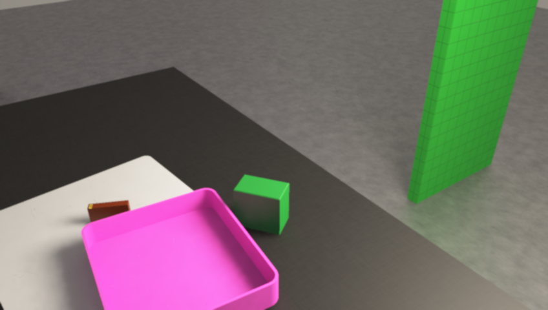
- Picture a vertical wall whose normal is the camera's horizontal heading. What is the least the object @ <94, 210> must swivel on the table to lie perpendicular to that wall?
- roughly 80°
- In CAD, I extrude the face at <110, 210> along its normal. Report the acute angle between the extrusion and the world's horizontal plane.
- roughly 0°
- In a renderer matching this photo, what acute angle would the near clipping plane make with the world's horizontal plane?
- roughly 59°
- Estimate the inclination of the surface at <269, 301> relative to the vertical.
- roughly 0°
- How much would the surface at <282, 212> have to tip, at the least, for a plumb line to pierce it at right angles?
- roughly 90°
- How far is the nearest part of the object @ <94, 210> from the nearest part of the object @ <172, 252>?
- roughly 1.1 inches
